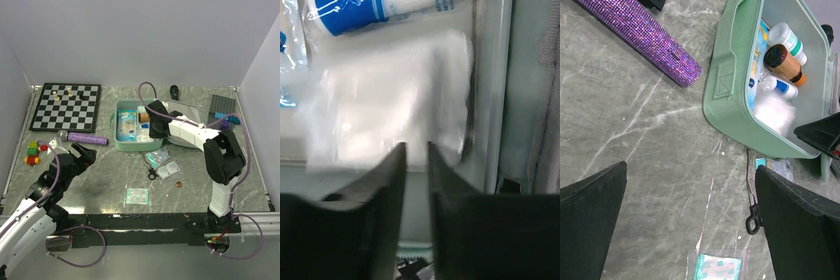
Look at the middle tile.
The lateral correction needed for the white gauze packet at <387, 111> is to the left.
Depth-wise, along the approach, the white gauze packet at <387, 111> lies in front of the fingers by 28 millimeters.
